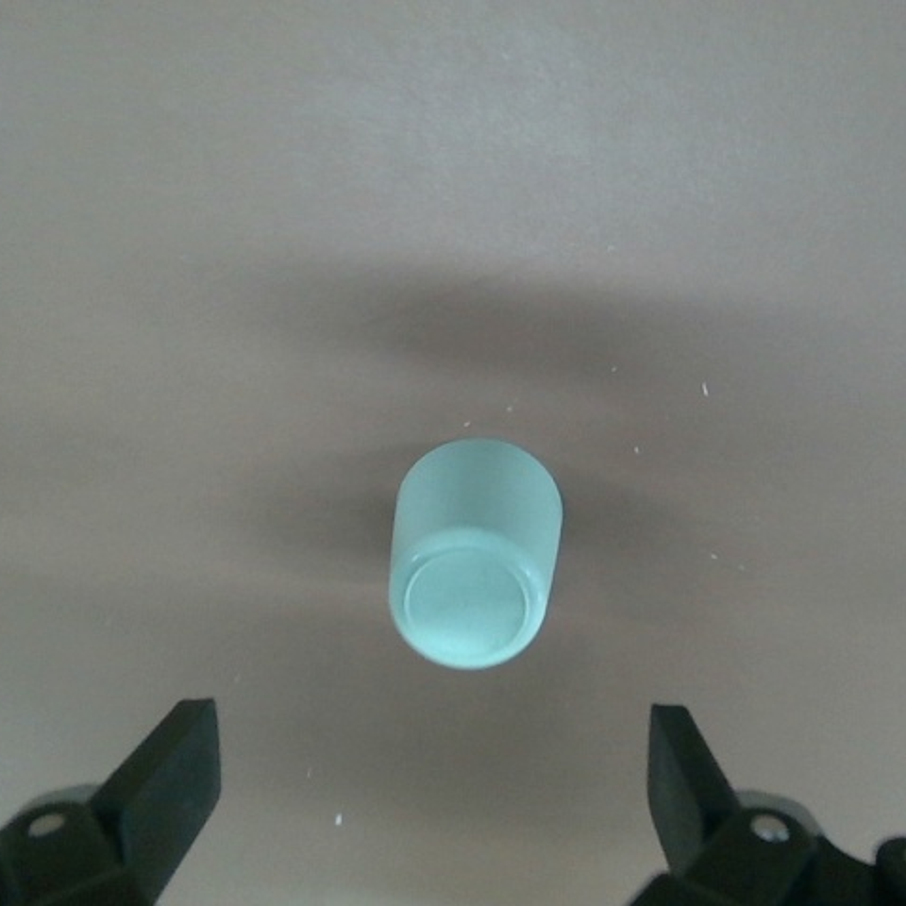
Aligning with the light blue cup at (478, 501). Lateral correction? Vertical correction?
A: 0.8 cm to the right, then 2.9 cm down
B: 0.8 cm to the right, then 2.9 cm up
B
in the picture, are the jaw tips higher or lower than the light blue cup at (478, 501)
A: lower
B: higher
A
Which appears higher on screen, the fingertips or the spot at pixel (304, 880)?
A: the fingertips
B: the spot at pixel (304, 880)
A
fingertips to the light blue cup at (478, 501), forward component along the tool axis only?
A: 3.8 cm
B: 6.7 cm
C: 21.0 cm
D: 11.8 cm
D
